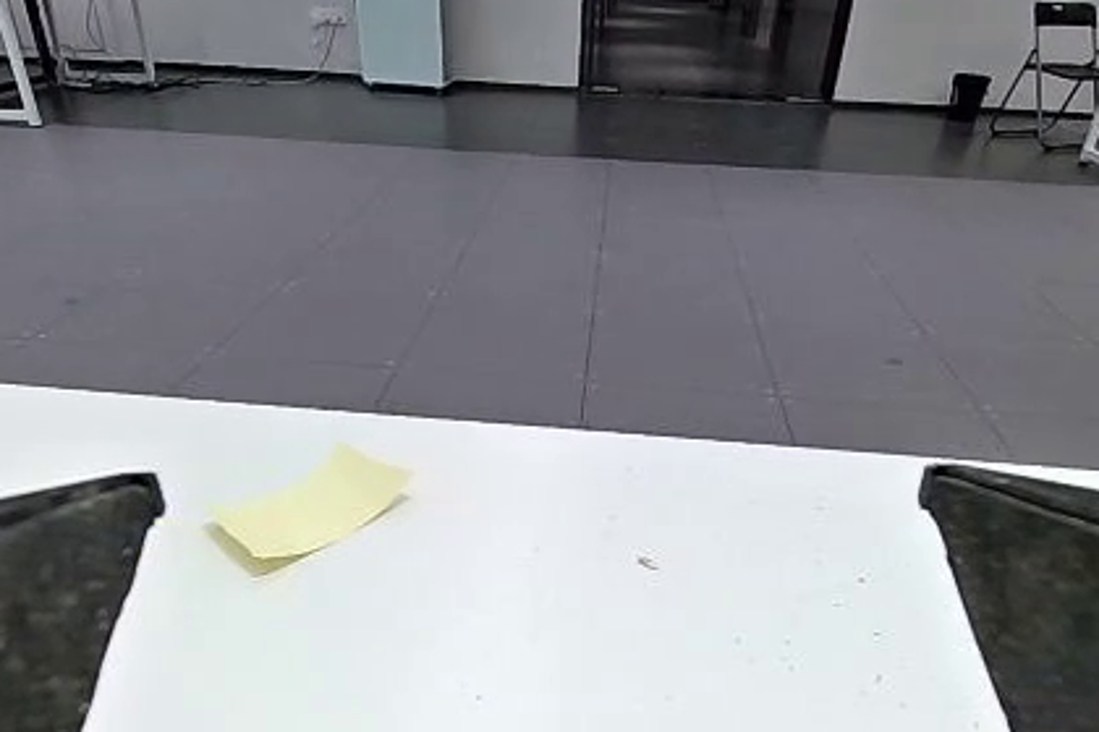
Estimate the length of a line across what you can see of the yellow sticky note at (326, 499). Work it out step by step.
Real size ≈ 8.2 cm
Edges: (242, 543), (390, 466)
Size in pixels = √((390 - 242)² + (543 - 466)²) = 167 px
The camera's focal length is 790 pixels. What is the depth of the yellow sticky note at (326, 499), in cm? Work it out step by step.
Depth = focal length · real size / size in pixels = 790 · 8.2 / 167 = 38.8 cm
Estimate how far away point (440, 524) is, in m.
0.379
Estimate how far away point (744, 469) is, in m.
0.433
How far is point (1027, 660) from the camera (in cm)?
7.7
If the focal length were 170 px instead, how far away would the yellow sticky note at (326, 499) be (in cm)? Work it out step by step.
Depth = focal length · real size / size in pixels = 170 · 8.2 / 167 = 8.3 cm
